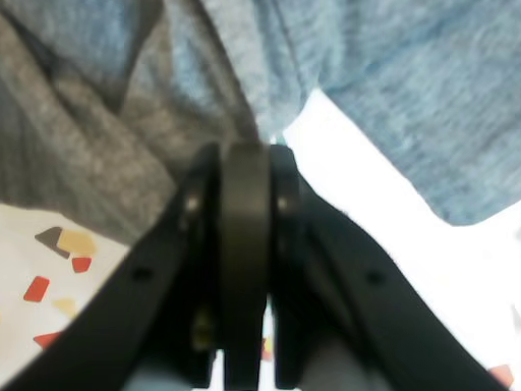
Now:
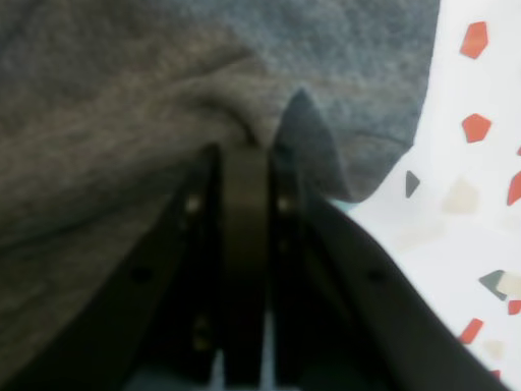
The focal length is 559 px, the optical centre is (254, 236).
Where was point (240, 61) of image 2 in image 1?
out of view
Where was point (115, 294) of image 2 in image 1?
on the gripper
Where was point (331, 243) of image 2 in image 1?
on the gripper
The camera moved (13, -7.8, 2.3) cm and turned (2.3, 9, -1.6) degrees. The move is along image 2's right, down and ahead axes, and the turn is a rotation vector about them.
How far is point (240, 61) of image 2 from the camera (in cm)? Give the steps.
Same point in image 1: out of view, so can't triangulate
Depth ≈ 13.5 cm
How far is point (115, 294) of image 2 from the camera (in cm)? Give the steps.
Same point in image 1: it moves with the camera, so can't triangulate
Depth ≈ 7.9 cm
